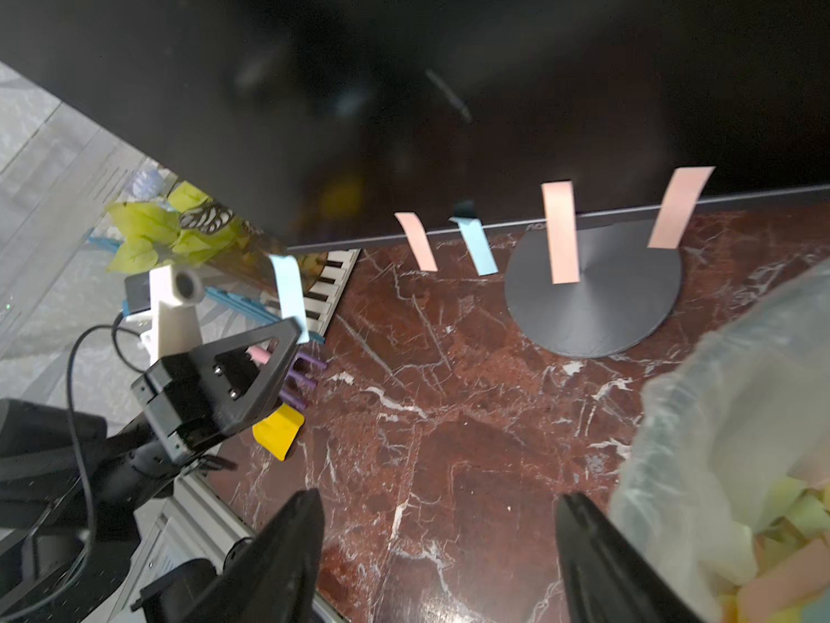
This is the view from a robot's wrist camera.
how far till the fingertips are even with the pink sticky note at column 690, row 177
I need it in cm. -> 18.0
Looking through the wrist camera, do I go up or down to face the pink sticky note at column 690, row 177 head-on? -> up
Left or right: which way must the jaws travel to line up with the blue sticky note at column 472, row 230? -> right
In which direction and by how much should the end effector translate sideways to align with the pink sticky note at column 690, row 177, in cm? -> 15.8 right
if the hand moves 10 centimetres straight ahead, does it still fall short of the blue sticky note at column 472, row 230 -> yes
